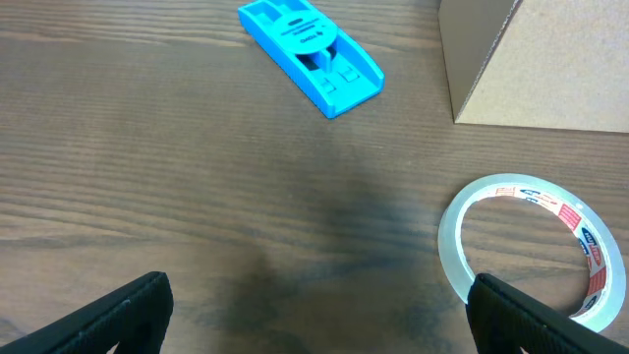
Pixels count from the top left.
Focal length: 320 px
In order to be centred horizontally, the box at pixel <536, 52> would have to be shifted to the left.
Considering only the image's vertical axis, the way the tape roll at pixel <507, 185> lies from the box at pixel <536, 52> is down.
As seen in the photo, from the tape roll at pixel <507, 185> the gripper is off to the left.
